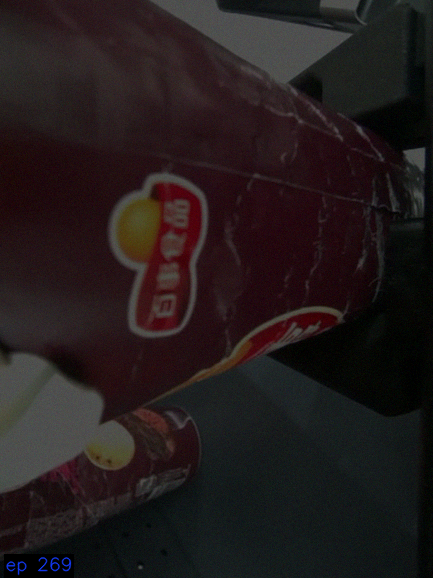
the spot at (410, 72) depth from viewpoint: 2.4in
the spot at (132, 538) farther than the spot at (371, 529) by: 3.1in
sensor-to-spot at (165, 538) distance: 13.6in
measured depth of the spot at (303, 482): 11.2in
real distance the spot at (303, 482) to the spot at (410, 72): 11.1in
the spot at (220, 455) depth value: 13.1in
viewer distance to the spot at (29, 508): 9.1in
